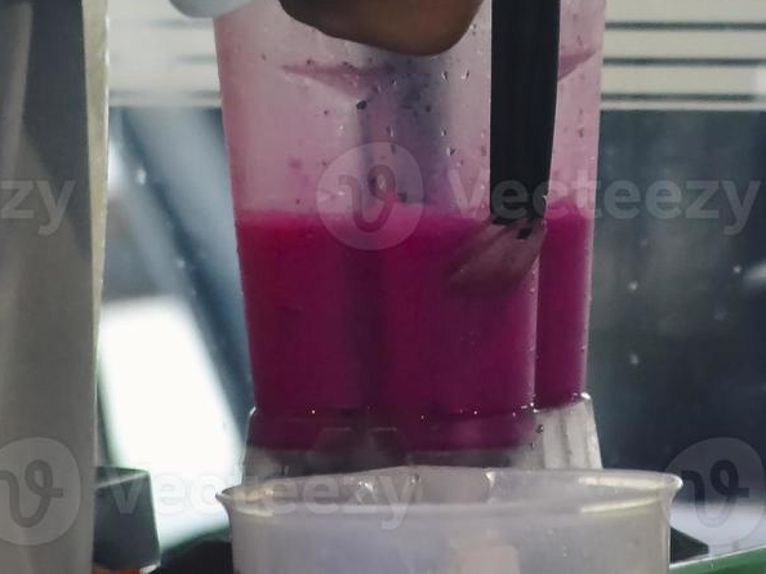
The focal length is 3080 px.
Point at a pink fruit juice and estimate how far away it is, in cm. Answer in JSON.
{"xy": [383, 332], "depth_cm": 143.6}
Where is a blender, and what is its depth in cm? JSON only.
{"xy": [430, 178], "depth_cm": 145.6}
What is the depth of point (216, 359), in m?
1.96
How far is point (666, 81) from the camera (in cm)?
193.5
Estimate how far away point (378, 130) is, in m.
1.47
